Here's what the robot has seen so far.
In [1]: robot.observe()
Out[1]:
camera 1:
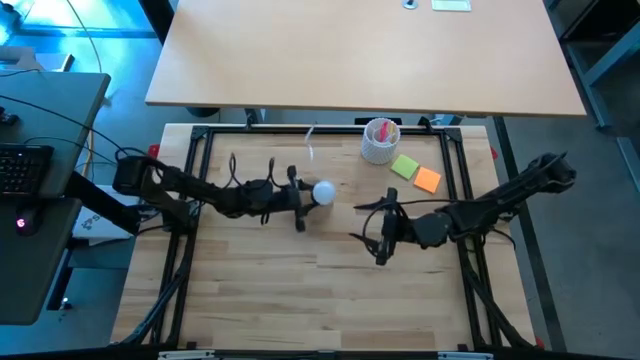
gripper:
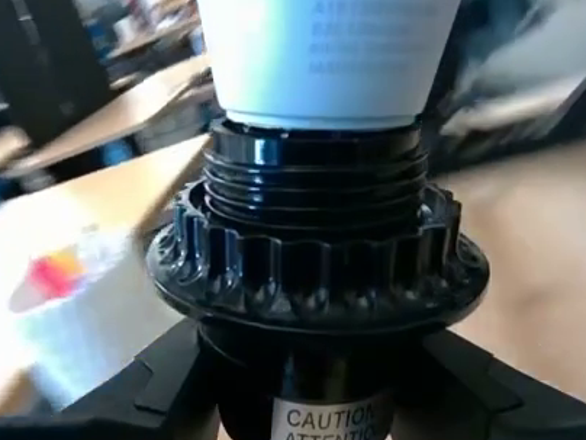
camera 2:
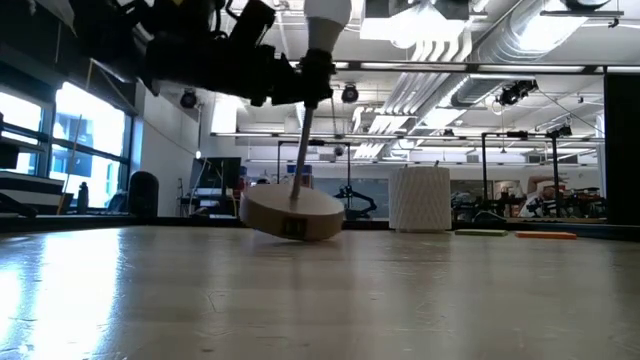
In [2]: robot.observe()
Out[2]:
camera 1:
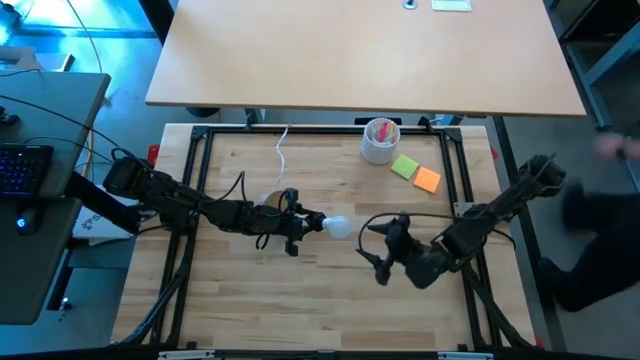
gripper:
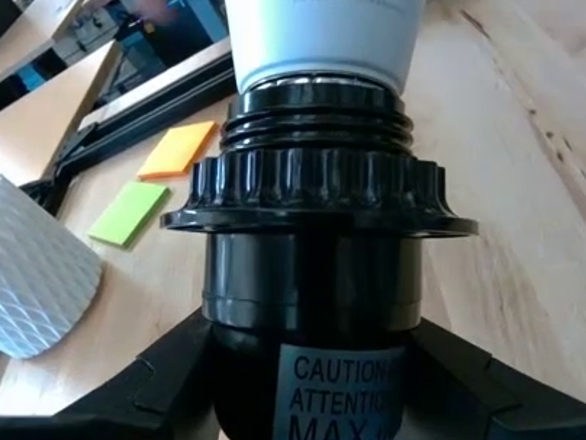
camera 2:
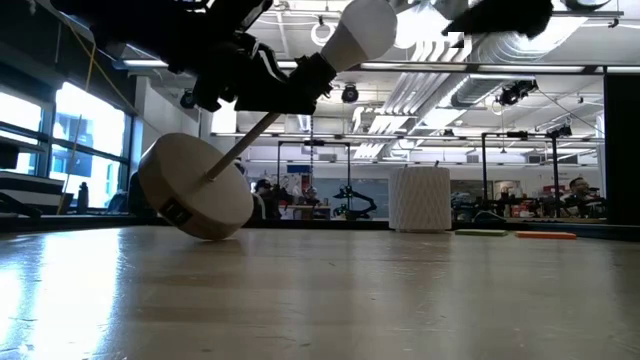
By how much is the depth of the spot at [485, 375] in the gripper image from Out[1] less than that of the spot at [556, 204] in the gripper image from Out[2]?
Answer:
20.0 cm.
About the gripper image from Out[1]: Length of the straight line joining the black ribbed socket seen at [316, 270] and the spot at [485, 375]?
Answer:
2.9 cm.
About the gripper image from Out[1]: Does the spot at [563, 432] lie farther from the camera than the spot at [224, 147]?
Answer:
No.
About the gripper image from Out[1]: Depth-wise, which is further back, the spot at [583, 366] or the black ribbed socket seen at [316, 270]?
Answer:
The spot at [583, 366].
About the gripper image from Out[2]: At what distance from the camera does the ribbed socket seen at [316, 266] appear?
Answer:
7.4 cm.
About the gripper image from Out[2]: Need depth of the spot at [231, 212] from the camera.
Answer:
7.4 cm.
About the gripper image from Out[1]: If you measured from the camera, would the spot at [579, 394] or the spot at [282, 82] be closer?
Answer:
The spot at [282, 82].
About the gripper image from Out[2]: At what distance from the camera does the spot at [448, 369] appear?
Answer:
7.1 cm.
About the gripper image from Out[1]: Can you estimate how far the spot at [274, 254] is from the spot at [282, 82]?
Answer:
2.7 cm.
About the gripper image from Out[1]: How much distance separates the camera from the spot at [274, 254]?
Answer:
7.2 cm.
